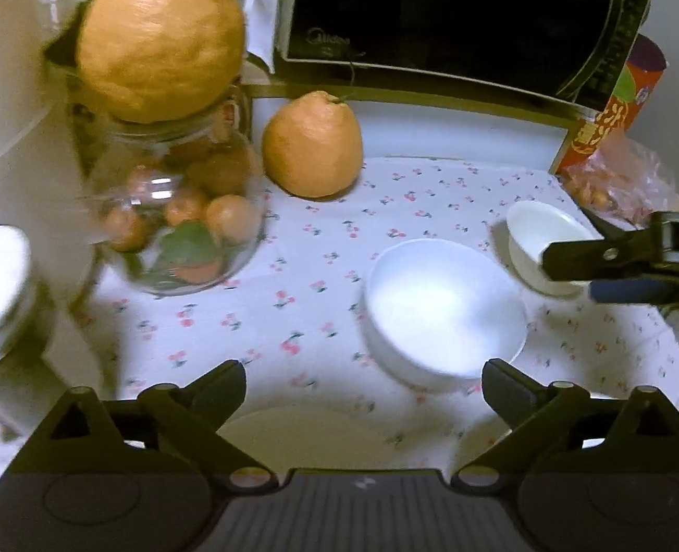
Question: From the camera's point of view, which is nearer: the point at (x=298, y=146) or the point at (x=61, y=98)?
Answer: the point at (x=61, y=98)

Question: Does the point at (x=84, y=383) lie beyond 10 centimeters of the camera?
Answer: yes

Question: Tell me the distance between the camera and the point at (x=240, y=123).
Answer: approx. 32.8 centimeters

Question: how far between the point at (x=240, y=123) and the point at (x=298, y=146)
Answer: approx. 6.4 centimeters

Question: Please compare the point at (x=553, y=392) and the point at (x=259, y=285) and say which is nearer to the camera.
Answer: the point at (x=553, y=392)

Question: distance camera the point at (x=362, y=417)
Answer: approx. 22.5 centimeters

